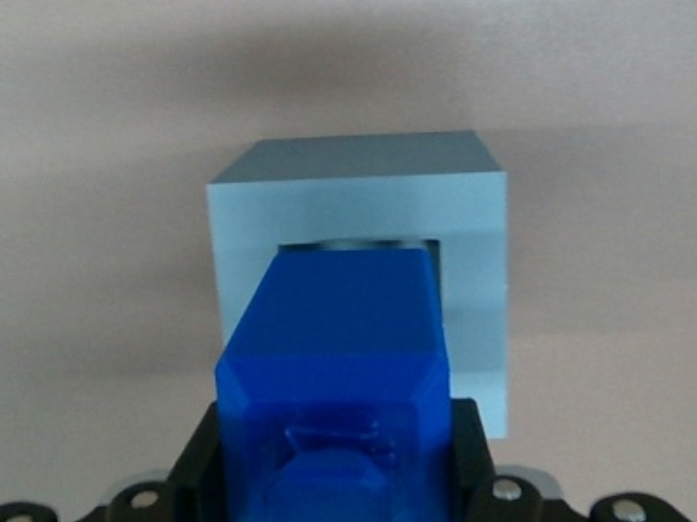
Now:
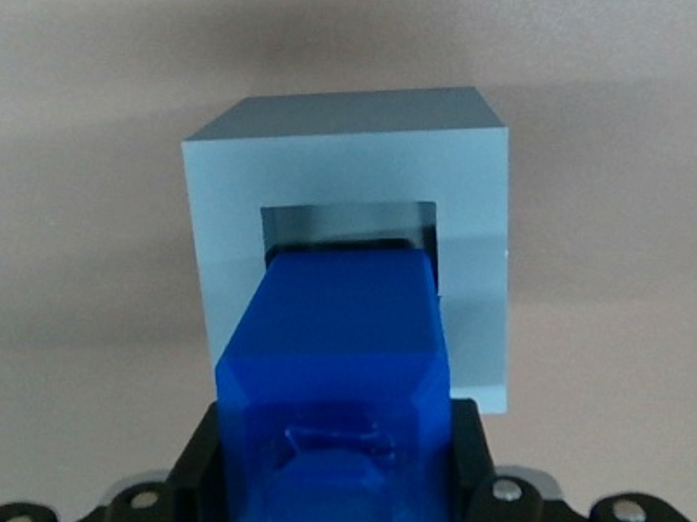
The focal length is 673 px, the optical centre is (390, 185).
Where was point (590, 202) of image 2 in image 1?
[583, 239]
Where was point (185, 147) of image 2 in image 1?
[209, 190]
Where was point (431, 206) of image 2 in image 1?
[436, 243]
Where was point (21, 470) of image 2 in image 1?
[36, 499]
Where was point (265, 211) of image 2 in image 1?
[281, 248]
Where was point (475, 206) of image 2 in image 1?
[476, 243]
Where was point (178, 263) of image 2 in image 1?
[192, 297]
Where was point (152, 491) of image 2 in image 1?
on the gripper
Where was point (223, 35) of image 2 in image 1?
[239, 83]
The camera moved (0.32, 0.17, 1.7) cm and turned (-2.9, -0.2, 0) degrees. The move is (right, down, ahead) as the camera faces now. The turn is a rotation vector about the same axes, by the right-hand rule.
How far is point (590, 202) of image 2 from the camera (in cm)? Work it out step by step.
Same point in image 1: (583, 239)
Lens distortion: small
Corrected for the turn = (583, 239) rotated by (2.9, 0.2, 0) degrees = (585, 205)
Disparity in x = 585 - 590 = -5 px, too small to triangulate
Estimated depth ~ 27.5 cm
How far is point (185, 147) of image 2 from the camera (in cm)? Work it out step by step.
Same point in image 1: (209, 190)
Lens distortion: small
Corrected for the turn = (209, 190) rotated by (2.9, 0.2, 0) degrees = (211, 156)
Disparity in x = 211 - 185 = 26 px
Pixels from centre = 211 - 390 = -179 px
Depth = (focal length * move right - pixels from centre * move ahead) / disparity = (673 * 0.32 - (-179) * 1.7) / 26 = (215.36 - (-304.3)) / 26 = 519.66 / 26 = 20.0 cm
